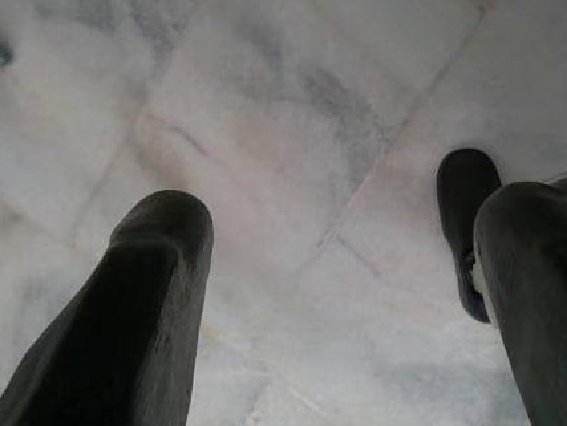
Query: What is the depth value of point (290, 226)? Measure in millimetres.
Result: 626 millimetres
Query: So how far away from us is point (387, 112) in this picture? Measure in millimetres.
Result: 586 millimetres
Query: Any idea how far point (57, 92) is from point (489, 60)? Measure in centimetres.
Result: 50.7 centimetres
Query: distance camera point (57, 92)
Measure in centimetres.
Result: 66.3 centimetres
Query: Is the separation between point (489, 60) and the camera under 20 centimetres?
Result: No
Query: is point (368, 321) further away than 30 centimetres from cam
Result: Yes
